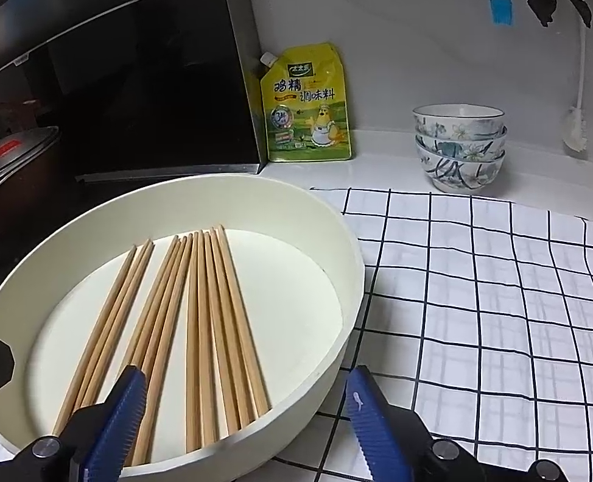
Could you estimate how far the yellow pouch at <305, 103> is from the camera? Reply in plain English.
=> The yellow pouch at <305, 103> appears at a camera distance of 20.8in.
What's the distance between the checked cloth at <517, 311> and the yellow pouch at <305, 103>? Reply in plain English.
=> From the checked cloth at <517, 311> to the yellow pouch at <305, 103> it is 15.7in.
What's nearer the camera in this picture, pixel <210, 12> or the counter at <548, 359>? Reply in plain English.
=> Pixel <210, 12> and the counter at <548, 359> differ in depth, and the closer of them is the counter at <548, 359>.
how far away is the counter at <548, 359> from pixel <233, 371>
Reply in plain English.
=> A straight line from pixel <233, 371> to the counter at <548, 359> would be 9.4in long.
How far away does the checked cloth at <517, 311> sit from the point where this was shot? Reply in plain English.
=> The camera depth at the checked cloth at <517, 311> is 10.9in.
I'd like to know which is nearer the camera: pixel <117, 237> or pixel <443, 387>. Reply in plain English.
=> In this photo, of pixel <117, 237> and pixel <443, 387>, the one closer to the camera is pixel <443, 387>.
Depth ordering question: pixel <114, 359> in front of pixel <24, 238> relative to the camera?
=> Yes
Estimate the camera's range to pixel <241, 400>. Reply in plain English.
=> From where the picture was taken, pixel <241, 400> is about 8.2in away.
